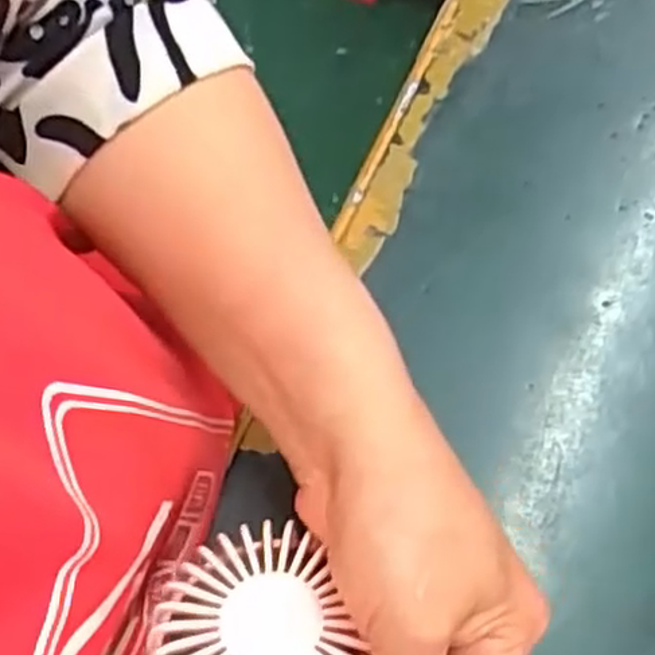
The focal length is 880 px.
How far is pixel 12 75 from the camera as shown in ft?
1.015

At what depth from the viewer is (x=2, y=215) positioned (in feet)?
0.881

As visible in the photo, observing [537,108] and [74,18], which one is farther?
[537,108]

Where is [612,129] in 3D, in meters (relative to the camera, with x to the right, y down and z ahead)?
(0.136, -0.091, 0.430)

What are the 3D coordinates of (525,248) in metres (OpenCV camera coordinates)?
(0.090, -0.034, 0.406)

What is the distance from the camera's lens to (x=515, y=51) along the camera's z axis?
0.454 m

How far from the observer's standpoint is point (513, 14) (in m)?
0.461

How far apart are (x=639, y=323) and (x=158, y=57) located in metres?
0.225

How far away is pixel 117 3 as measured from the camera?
0.302m

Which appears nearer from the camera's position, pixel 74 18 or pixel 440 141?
pixel 74 18

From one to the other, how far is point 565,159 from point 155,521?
259mm

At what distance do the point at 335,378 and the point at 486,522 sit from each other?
2.63 inches

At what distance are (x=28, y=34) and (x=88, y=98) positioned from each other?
1.04 inches

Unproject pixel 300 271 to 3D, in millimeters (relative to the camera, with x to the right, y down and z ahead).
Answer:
(-8, -17, 297)

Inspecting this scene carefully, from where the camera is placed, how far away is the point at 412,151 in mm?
431

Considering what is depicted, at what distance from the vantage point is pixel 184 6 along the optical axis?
1.033 ft

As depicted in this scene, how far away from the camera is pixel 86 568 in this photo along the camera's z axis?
0.819 ft

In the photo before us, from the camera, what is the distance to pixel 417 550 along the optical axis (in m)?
0.254

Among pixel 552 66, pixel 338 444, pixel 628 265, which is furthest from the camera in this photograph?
pixel 552 66

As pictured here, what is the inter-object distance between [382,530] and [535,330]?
164 mm

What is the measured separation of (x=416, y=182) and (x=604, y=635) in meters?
0.221

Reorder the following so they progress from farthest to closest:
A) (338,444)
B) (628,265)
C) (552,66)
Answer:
(552,66)
(628,265)
(338,444)

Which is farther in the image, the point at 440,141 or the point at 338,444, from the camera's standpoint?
the point at 440,141
